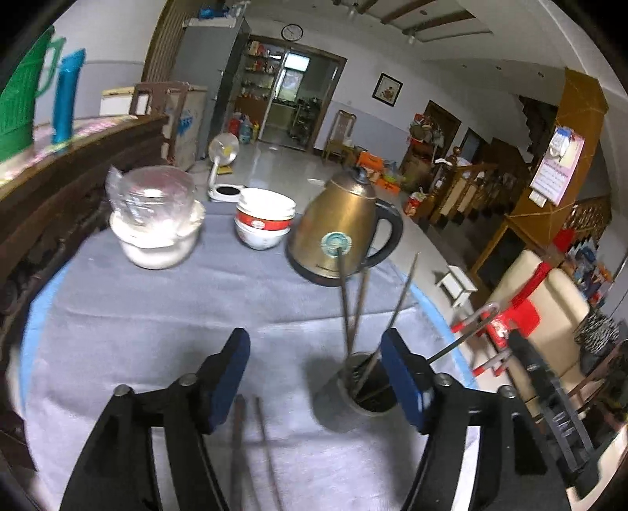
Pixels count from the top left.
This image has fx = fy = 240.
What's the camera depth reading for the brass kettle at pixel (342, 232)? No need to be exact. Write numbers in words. Seventeen inches.
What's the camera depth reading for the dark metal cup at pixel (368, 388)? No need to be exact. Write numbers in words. Ten inches.
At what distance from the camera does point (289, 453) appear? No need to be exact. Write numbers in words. Nine inches.
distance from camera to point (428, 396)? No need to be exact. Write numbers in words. Three inches.
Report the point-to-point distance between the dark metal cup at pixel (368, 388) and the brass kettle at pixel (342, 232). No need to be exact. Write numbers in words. Eleven inches.
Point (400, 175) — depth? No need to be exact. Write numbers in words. One hundred sixty-six inches.
